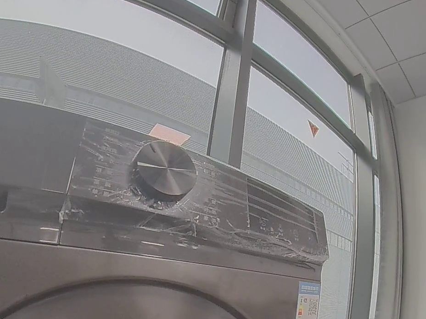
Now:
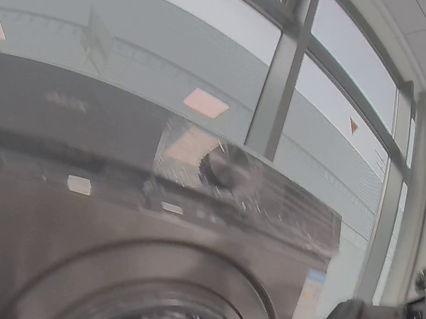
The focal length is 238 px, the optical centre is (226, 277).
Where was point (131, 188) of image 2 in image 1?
[48, 221]
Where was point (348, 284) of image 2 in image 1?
[342, 291]
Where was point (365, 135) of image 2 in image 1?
[326, 136]
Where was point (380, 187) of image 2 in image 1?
[351, 186]
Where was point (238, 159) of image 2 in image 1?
[178, 160]
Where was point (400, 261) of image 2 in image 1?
[388, 253]
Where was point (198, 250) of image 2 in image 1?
[149, 284]
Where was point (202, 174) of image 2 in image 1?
[134, 186]
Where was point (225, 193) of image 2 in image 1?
[170, 206]
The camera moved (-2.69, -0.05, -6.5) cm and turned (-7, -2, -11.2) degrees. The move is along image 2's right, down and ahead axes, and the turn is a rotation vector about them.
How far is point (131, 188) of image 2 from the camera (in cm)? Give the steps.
In image 1: (48, 221)
Lens distortion: too large to triangulate
Estimated depth ≈ 22.0 cm
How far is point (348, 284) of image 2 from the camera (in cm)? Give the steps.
In image 1: (342, 291)
Lens distortion: too large to triangulate
Estimated depth ≈ 178.5 cm
